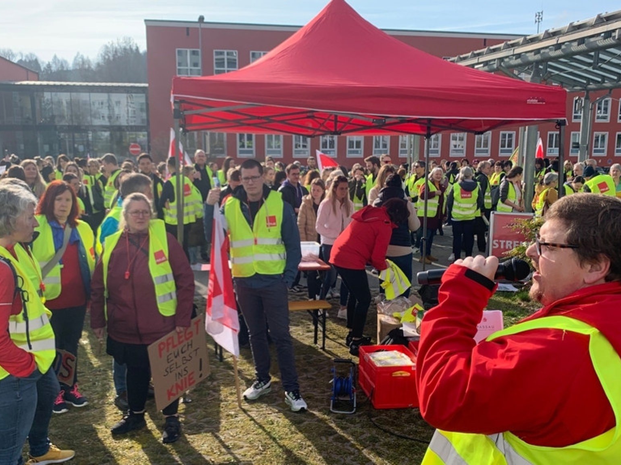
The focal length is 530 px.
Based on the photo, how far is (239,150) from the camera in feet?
124

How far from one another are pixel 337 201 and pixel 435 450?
18.3 feet

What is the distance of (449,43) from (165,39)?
20.7 metres

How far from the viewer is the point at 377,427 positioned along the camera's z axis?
433 cm

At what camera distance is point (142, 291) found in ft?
12.9

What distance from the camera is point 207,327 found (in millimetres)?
4521

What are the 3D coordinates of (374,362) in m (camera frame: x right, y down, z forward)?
(0.55, 1.12, 4.57)

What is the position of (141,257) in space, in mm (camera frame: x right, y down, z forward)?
(-1241, 181, 3929)

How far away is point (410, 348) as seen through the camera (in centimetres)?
471

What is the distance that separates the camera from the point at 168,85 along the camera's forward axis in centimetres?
3701

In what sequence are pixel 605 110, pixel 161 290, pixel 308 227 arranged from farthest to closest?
pixel 605 110
pixel 308 227
pixel 161 290

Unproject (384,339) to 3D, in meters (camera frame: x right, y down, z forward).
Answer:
(0.75, 1.08, 5.37)

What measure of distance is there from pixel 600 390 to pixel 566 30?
33.3 ft

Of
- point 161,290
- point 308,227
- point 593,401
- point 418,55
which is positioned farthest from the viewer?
point 308,227

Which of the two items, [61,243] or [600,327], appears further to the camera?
[61,243]

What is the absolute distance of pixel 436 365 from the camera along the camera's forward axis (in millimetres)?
1459

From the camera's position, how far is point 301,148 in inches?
1543

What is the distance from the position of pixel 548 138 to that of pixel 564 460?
4507 centimetres

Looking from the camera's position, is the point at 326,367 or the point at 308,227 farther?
the point at 308,227

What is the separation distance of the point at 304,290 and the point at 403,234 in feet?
8.57

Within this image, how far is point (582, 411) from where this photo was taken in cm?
129

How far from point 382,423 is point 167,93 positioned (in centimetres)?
3521

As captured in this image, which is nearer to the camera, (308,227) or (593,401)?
(593,401)
